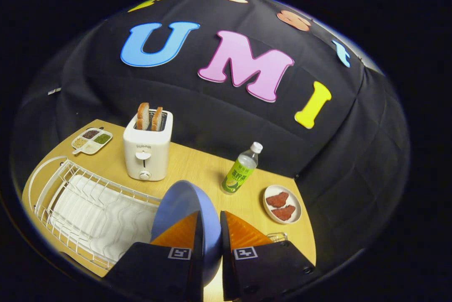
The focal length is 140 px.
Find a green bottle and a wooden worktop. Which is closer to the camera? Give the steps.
Green bottle: at (241, 169), depth ≈ 35.7 cm
Wooden worktop: at (197, 167), depth ≈ 48.6 cm
Comparison: 35.7 < 48.6
Closer to the camera: green bottle
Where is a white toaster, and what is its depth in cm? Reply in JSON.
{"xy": [147, 153], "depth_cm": 28.4}
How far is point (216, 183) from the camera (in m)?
0.454
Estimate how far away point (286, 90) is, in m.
0.468
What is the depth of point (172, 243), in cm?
7.5
